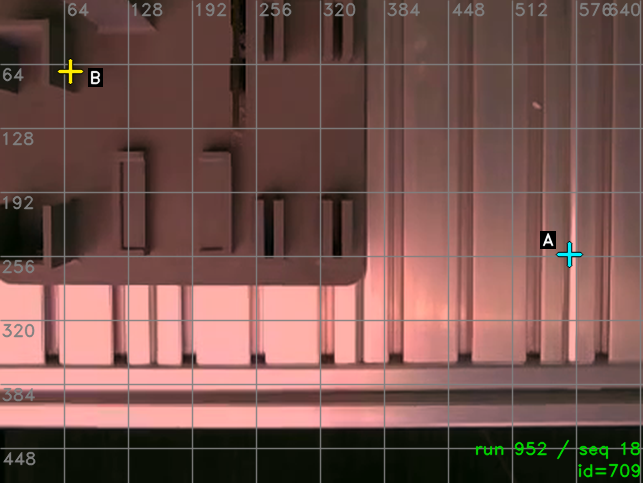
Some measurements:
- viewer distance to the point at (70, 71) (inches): 13.4
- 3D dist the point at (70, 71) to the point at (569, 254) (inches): 11.7
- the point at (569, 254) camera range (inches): 15.1
